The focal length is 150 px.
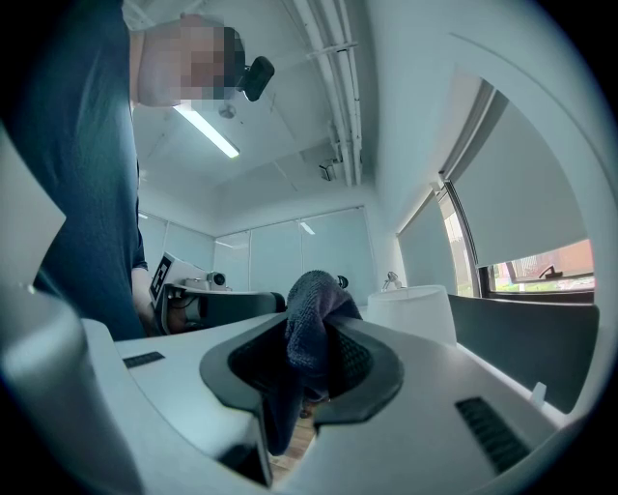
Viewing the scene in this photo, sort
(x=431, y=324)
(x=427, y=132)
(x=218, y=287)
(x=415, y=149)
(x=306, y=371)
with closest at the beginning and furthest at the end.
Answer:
(x=306, y=371) < (x=431, y=324) < (x=218, y=287) < (x=427, y=132) < (x=415, y=149)

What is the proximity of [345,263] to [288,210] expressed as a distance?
65.11 inches

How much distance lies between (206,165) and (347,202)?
3498 millimetres

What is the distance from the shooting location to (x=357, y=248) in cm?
254.8

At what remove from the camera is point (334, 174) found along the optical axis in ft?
9.502

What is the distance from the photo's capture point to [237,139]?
2442mm

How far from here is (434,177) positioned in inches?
33.82

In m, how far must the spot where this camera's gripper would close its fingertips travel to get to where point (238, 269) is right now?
3.574

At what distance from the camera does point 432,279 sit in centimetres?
116.1

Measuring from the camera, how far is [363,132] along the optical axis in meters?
2.030

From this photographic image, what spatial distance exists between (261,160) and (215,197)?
200.1 centimetres

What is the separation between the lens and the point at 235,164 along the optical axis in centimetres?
310.8

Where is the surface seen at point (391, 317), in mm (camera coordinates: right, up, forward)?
(104, -92, 156)

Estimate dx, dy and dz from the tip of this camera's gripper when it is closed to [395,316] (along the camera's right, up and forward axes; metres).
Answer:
(0.114, -0.037, 0.047)

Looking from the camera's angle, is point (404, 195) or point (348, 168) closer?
point (404, 195)

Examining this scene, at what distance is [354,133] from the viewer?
1.649 metres

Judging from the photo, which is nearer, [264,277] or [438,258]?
[438,258]

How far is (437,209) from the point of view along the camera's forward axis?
3.132ft

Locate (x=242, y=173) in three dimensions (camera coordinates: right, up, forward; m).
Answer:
(-1.743, 1.863, 3.462)

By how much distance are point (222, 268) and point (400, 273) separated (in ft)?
12.977

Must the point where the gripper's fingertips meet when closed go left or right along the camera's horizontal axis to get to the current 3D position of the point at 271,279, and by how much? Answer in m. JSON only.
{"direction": "left", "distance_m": 0.751}

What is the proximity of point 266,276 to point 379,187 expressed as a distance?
110.33 inches

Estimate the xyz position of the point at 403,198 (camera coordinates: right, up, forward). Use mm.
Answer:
(1005, 480, 1357)

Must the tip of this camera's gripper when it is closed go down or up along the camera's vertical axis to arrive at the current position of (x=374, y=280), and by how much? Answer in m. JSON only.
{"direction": "down", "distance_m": 0.582}

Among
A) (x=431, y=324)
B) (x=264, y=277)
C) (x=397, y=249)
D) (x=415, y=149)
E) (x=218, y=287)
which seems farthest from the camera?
(x=264, y=277)

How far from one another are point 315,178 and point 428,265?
8.985 feet

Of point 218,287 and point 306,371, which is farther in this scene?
point 218,287
